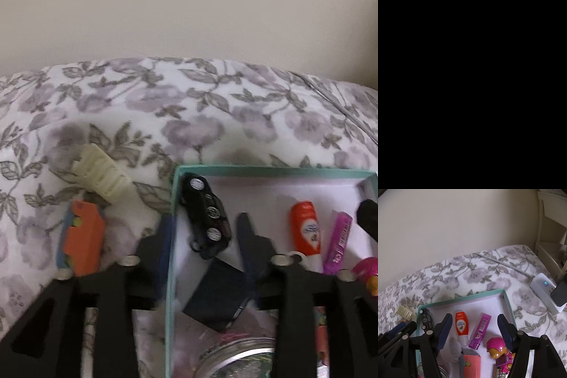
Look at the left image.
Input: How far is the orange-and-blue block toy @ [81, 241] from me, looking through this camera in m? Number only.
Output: 0.163
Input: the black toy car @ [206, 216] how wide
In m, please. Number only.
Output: 0.032
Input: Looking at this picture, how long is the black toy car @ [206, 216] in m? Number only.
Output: 0.070
